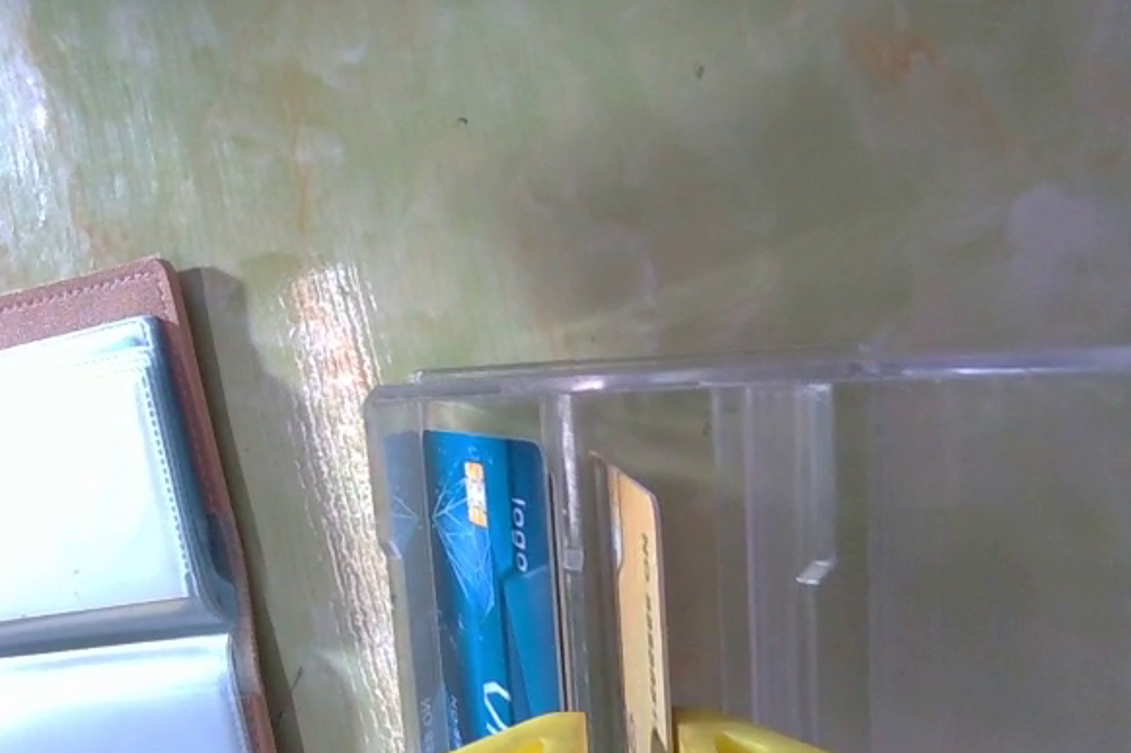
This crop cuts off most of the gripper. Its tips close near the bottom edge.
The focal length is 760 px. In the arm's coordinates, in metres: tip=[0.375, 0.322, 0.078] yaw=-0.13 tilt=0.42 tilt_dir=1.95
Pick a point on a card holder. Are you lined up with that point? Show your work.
Card holder: at (84, 604)
Going straight down, the gripper lands at: (689, 610)
Error right in the image: about -0.138 m
Error up in the image: about -0.002 m
Image right, in the arm's axes = (cos(yaw), sin(yaw)) = (cos(-0.13), sin(-0.13)) = (0.992, -0.130)
Image up, in the arm's axes = (-sin(yaw), cos(yaw)) = (0.130, 0.992)
Move = error right * image right + error up * image up = -0.138 * (0.992, -0.130) + (-0.002) * (0.130, 0.992) = (-0.137, 0.016) m
New position = tip + move = (0.375, 0.322) + (-0.137, 0.016) = (0.238, 0.338) m
Distance to move = sqrt((-0.137)^2 + 0.016^2) = 0.138 m
Lined up (within 0.02 m)? 0.138 >= 0.02, so no
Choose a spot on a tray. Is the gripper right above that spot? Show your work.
Tray: at (863, 370)
Going straight down, the gripper lands at: (689, 610)
Error right in the image: about 0.033 m
Error up in the image: about 0.046 m
Image right, in the arm's axes = (cos(yaw), sin(yaw)) = (cos(-0.13), sin(-0.13)) = (0.992, -0.130)
Image up, in the arm's axes = (-sin(yaw), cos(yaw)) = (0.130, 0.992)
Move = error right * image right + error up * image up = 0.033 * (0.992, -0.130) + 0.046 * (0.130, 0.992) = (0.039, 0.041) m
New position = tip + move = (0.375, 0.322) + (0.039, 0.041) = (0.414, 0.363) m
Distance to move = sqrt(0.039^2 + 0.041^2) = 0.057 m
Lined up (within 0.02 m)? 0.057 >= 0.02, so no
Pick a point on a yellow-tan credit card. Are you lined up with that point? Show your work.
Yellow-tan credit card: at (643, 604)
Going straight down, the gripper lands at: (689, 610)
Error right in the image: about 0.002 m
Error up in the image: about 0.016 m
Image right, in the arm's axes = (cos(yaw), sin(yaw)) = (cos(-0.13), sin(-0.13)) = (0.992, -0.130)
Image up, in the arm's axes = (-sin(yaw), cos(yaw)) = (0.130, 0.992)
Move = error right * image right + error up * image up = 0.002 * (0.992, -0.130) + 0.016 * (0.130, 0.992) = (0.004, 0.016) m
New position = tip + move = (0.375, 0.322) + (0.004, 0.016) = (0.379, 0.338) m
Distance to move = sqrt(0.004^2 + 0.016^2) = 0.016 m
Lined up (within 0.02 m)? 0.016 < 0.02, so yes
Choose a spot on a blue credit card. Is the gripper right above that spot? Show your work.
Blue credit card: at (489, 586)
Going straight down, the gripper lands at: (689, 610)
Error right in the image: about -0.031 m
Error up in the image: about 0.010 m
Image right, in the arm's axes = (cos(yaw), sin(yaw)) = (cos(-0.13), sin(-0.13)) = (0.992, -0.130)
Image up, in the arm's axes = (-sin(yaw), cos(yaw)) = (0.130, 0.992)
Move = error right * image right + error up * image up = -0.031 * (0.992, -0.130) + 0.010 * (0.130, 0.992) = (-0.029, 0.014) m
New position = tip + move = (0.375, 0.322) + (-0.029, 0.014) = (0.346, 0.336) m
Distance to move = sqrt((-0.029)^2 + 0.014^2) = 0.032 m
Lined up (within 0.02 m)? 0.032 >= 0.02, so no
